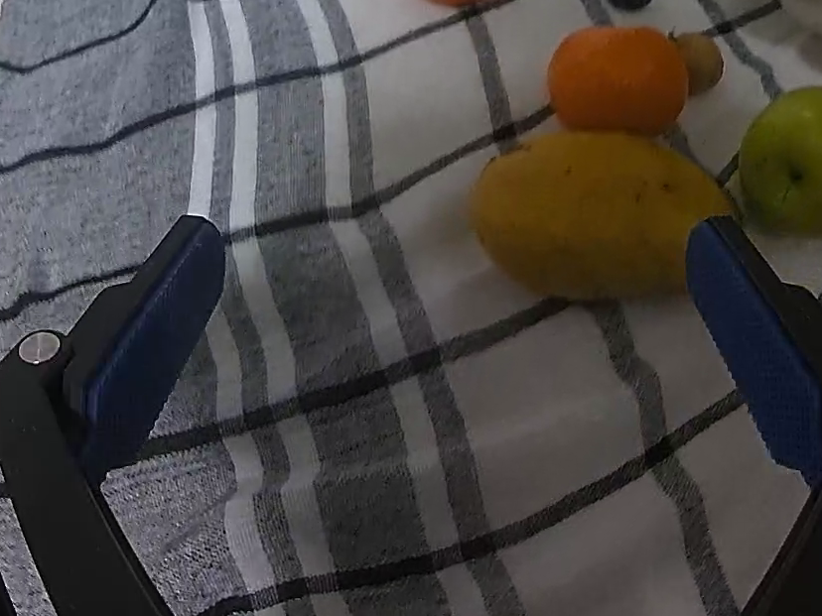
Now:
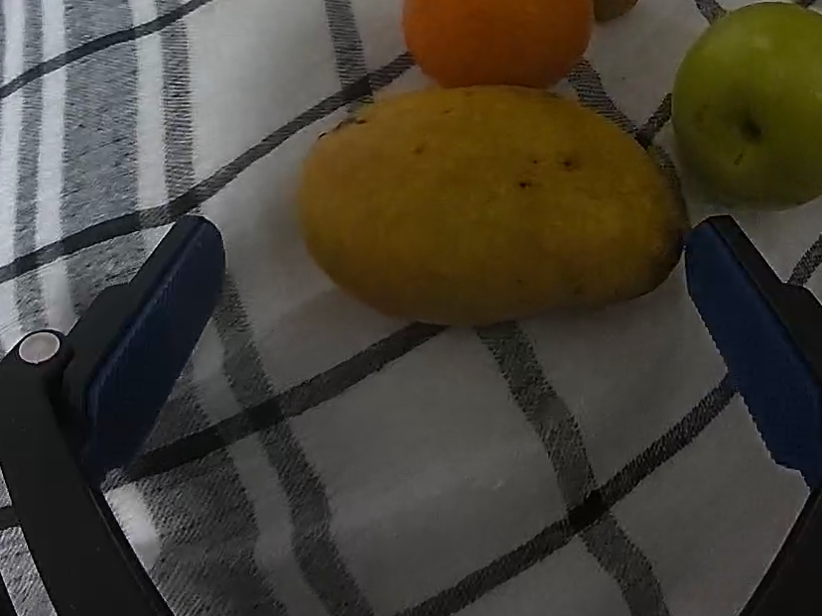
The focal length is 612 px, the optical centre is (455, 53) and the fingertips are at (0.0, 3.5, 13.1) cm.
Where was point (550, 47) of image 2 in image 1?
[655, 110]
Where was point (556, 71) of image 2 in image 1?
[658, 128]
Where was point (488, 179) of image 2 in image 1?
[611, 196]
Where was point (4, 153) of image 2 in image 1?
[199, 153]
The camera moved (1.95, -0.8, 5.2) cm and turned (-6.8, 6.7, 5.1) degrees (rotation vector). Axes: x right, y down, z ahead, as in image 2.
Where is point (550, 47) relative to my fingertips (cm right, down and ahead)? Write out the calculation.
Match in image 1: (655, 110)
Lens distortion: too large to triangulate
Depth by eye ≈ 13.6 cm
Right of the camera = (x − centre x) × depth / focal length = (550 − 455) × 13.6 / 612 = 2.1 cm
Down from the camera = (y − centre y) × depth / focal length = (47 − 53) × 13.6 / 612 = -0.1 cm
From the fingertips = (right, down, depth) − fingertips = (2.1, -0.1, 13.6) − (0.0, 3.5, 13.1) = (2.1, -3.6, 0.5) cm
Is that point where the fingertips would close? no
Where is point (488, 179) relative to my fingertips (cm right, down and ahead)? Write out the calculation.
Match in image 1: (611, 196)
Lens distortion: small
Corrected for the turn = (611, 196) rotated by (6.8, -6.7, -5.1) degrees = (543, 108)
Parallax in y = 108 − 179 = -71 px
Pixels from centre = 108 − 53 = 55 px
Depth = (focal length × move down − pixels from centre × move ahead) / parallax = (612 × (-0.8) − 55 × 5.2) / (-71) = (-489.6 − 286) / (-71) = -775.6 / (-71) = 10.9 cm
Right of the camera = (x − centre x) × depth / focal length = (488 − 455) × 10.9 / 612 = 0.6 cm
Down from the camera = (y − centre y) × depth / focal length = (179 − 53) × 10.9 / 612 = 2.2 cm
From the fingertips = (right, down, depth) − fingertips = (0.6, 2.2, 10.9) − (0.0, 3.5, 13.1) = (0.6, -1.3, -2.2) cm
Is that point where the fingertips would close? maybe
